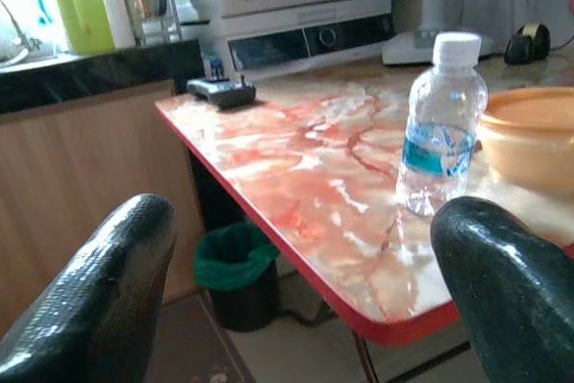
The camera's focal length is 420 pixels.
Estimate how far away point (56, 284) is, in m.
0.07
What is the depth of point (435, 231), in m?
0.10
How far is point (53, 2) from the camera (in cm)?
112.4
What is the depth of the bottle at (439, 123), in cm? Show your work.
Actual span: about 4.6 cm
Opposite edges: (408, 118), (475, 129)
Span in pixels = sqrt((475 - 408)^2 + (129 - 118)^2) = 68 px
Depth = focal length * actual span / span in pixels = 420 * 4.6 / 68 = 28.4 cm
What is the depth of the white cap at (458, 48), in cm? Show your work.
Actual span: about 2.8 cm
Opposite edges: (434, 46), (479, 51)
Span in pixels = sqrt((479 - 434)^2 + (51 - 46)^2) = 45 px
Depth = focal length * actual span / span in pixels = 420 * 2.8 / 45 = 26.1 cm
